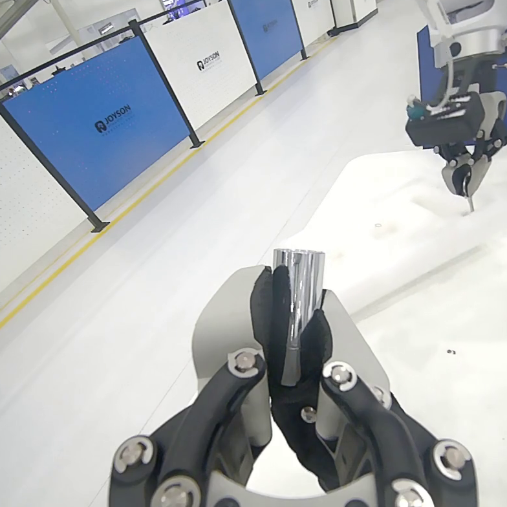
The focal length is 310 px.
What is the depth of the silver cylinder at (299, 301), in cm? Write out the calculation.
Real size: about 4.7 cm
Edge pixels: (299, 249), (299, 379)
Size in pixels = 379 - 249 = 130 px
Depth = focal length * real size / size in pixels = 310 * 4.7 / 130 = 11.2 cm
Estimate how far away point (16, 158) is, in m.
2.118
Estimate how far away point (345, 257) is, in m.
0.494
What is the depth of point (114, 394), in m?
1.347
